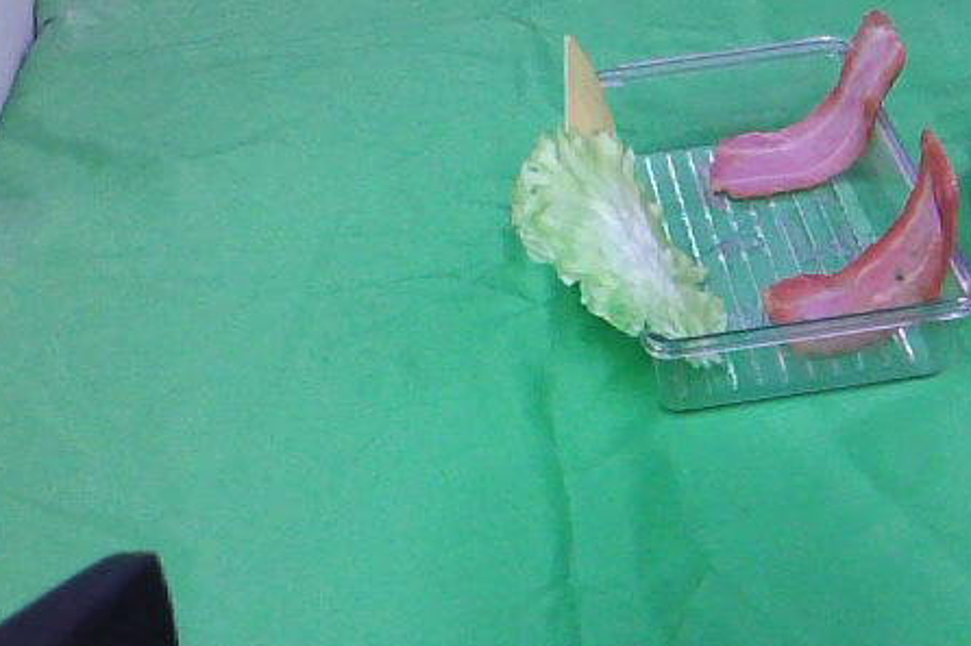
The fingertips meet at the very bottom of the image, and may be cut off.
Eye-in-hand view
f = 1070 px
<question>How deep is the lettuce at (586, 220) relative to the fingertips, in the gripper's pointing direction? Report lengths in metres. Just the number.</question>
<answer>0.324</answer>
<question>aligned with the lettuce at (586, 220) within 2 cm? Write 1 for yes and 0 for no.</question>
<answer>0</answer>
